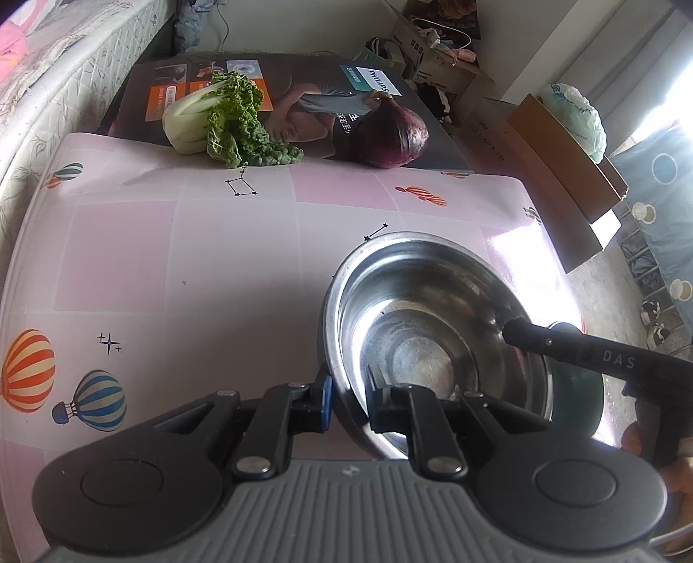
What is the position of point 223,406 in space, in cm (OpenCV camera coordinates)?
(-3.5, 3.1, 8.2)

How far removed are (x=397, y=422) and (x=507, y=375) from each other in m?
0.13

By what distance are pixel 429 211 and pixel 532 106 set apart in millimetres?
680

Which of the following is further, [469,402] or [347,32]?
[347,32]

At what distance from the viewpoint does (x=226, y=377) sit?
19.8 cm

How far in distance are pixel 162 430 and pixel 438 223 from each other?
31.3 cm

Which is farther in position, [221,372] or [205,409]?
[221,372]

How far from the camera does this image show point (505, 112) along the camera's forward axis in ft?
2.52

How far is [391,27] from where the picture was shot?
1.17 m

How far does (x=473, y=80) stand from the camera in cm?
114.9

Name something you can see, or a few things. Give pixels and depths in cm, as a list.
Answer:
- red onion [392,138]: 35.3 cm
- pink balloon-print cloth [173,259]: 21.7 cm

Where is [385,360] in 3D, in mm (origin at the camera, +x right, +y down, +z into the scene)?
(19, 34, 169)

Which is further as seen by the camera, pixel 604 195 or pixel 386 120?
pixel 604 195

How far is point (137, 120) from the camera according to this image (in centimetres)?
31.8

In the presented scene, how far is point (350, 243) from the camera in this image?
27.2 cm

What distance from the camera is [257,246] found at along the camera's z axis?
0.24 m

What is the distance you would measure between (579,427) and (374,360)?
22.6 centimetres

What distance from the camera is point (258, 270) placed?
23.7 cm
